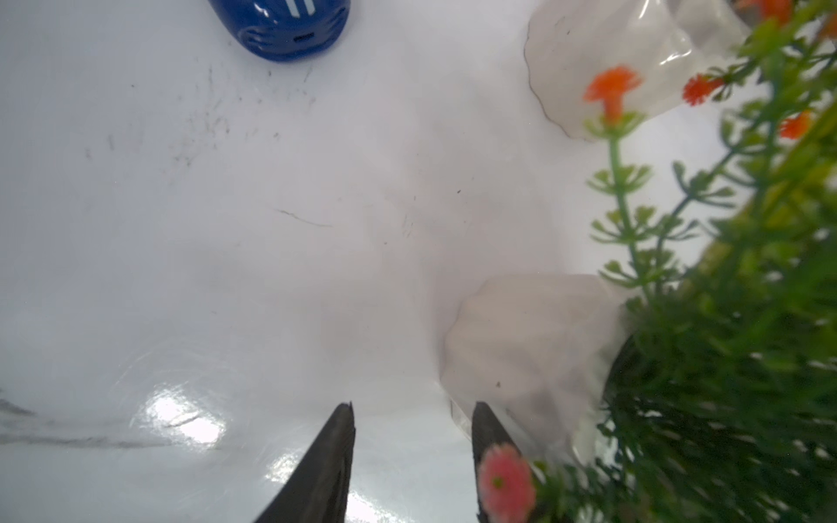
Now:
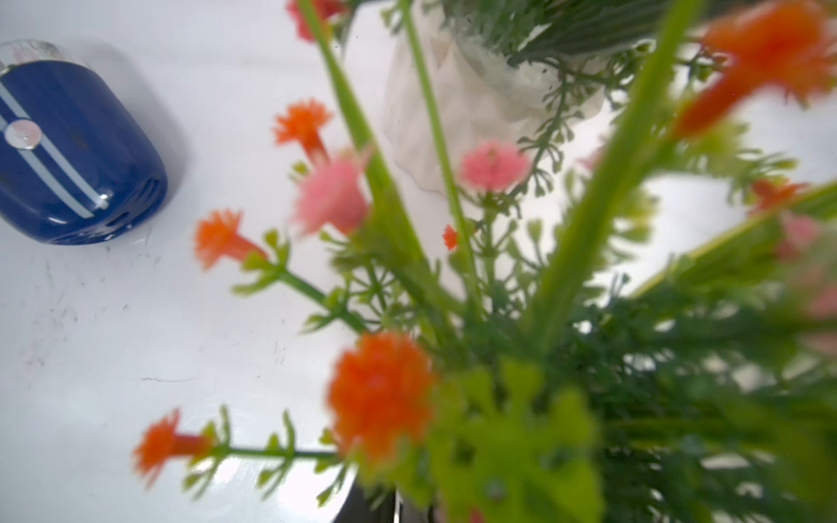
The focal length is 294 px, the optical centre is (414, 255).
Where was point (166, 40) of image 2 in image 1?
out of view
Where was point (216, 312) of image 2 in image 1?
[357, 169]
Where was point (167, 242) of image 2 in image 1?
[324, 86]
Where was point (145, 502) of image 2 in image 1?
[263, 334]
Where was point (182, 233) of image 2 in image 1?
[339, 83]
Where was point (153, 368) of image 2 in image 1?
[291, 203]
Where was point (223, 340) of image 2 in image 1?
[360, 197]
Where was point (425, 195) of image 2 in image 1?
[549, 124]
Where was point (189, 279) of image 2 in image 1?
[339, 129]
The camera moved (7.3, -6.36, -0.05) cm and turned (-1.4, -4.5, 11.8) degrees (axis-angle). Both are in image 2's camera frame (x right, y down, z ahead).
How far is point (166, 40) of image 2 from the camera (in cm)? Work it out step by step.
In image 1: out of view, so can't triangulate
Depth by eye ≈ 15.0 cm
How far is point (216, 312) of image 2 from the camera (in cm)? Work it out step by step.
In image 1: (357, 169)
Lens distortion: small
With the camera's turn undone = (357, 169) rotated by (1.4, 4.5, -11.8) degrees = (363, 174)
Parallax in x = 363 - 216 = 147 px
Pixels from centre = 363 - 414 = -51 px
Depth = (focal length · move right - pixels from centre · move ahead) / parallax = (294 · 7.3 - (-51) · (-0.05)) / 147 = (2146.2 - 2.55) / 147 = 2143.65 / 147 = 14.6 cm
